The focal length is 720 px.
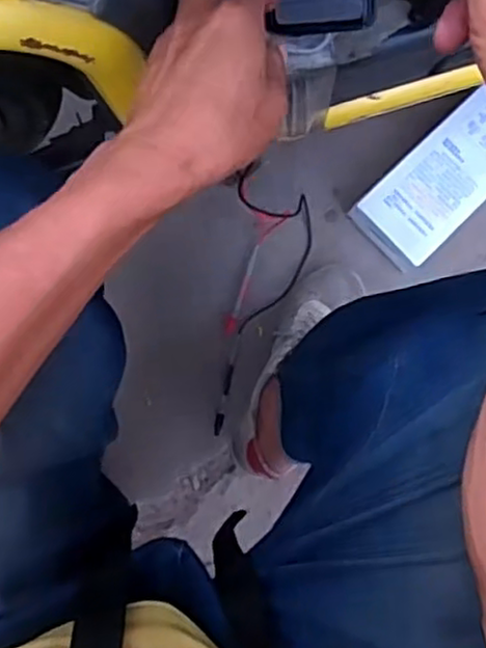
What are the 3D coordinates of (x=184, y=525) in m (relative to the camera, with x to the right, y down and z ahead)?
(-0.069, 0.235, 0.868)

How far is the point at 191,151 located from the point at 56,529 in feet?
0.946

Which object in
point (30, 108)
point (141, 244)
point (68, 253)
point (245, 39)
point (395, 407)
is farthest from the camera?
point (141, 244)

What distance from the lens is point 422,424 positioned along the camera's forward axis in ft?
1.377

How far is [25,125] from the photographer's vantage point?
706 millimetres

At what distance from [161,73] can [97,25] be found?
5.5cm

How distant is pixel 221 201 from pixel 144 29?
426mm

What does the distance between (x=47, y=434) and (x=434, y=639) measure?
26.6 cm

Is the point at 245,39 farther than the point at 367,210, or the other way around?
the point at 367,210

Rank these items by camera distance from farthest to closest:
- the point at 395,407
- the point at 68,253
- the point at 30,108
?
the point at 30,108
the point at 395,407
the point at 68,253

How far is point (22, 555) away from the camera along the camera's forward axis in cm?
47.7

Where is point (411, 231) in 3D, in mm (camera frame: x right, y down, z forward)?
(200, -110, 838)

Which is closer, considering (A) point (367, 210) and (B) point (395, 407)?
(B) point (395, 407)

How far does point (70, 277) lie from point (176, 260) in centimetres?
50.5

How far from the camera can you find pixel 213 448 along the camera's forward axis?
0.871 metres

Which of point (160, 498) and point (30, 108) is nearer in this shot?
point (30, 108)

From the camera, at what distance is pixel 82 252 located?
32.9 cm

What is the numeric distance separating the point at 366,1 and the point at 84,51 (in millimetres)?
214

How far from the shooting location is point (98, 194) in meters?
0.329

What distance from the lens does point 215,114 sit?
13.75 inches

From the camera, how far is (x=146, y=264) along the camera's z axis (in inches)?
32.59

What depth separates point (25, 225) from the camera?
0.324 m

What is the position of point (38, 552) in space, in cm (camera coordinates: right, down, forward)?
(-13.3, 14.8, 48.7)
